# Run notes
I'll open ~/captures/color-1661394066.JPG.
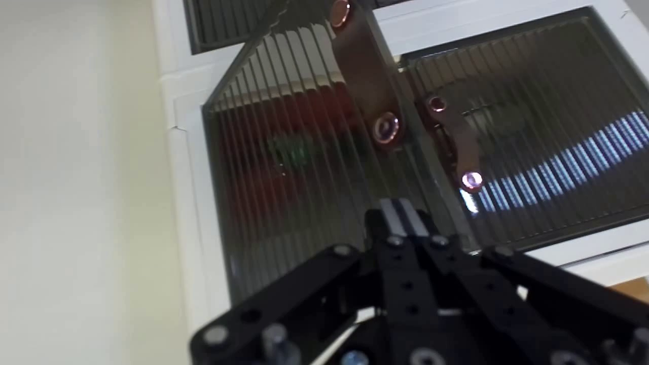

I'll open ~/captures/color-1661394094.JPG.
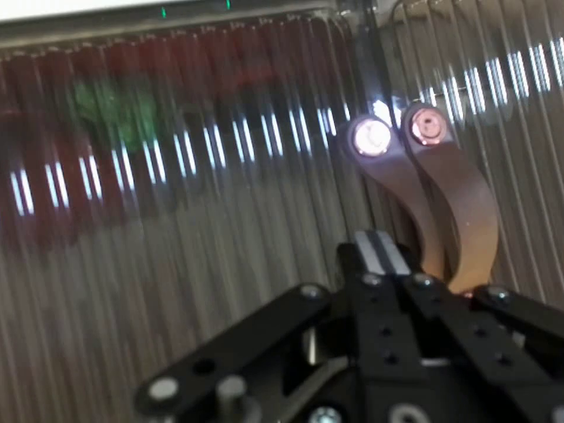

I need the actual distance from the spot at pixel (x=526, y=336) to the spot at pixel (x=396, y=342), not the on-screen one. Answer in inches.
about 1.6 inches
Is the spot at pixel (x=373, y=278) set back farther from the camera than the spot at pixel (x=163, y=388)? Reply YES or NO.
YES
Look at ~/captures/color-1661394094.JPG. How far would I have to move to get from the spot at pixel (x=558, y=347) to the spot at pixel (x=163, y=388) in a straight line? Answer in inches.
about 3.7 inches
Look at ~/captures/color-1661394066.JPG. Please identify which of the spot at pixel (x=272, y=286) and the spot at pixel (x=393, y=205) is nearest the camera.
the spot at pixel (x=272, y=286)
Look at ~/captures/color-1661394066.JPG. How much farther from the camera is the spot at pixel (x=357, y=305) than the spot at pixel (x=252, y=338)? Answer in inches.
about 1.6 inches
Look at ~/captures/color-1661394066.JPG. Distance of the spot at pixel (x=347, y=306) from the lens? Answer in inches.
about 4.9 inches
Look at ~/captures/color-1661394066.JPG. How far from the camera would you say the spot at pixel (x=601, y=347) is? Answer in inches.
about 3.8 inches
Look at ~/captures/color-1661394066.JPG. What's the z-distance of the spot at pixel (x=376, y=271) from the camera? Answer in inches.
about 4.8 inches
